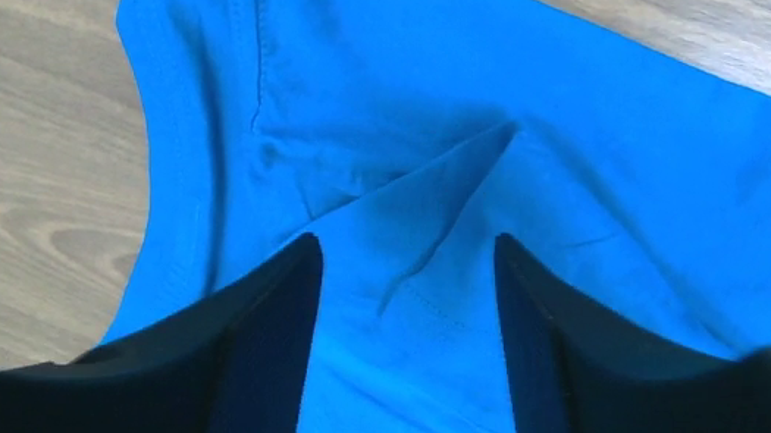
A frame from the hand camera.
fingertip advance needed to reach the cloth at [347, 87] (inches): 2.1
L/R offset from the gripper to the cloth (inches; count right as positive): -0.8
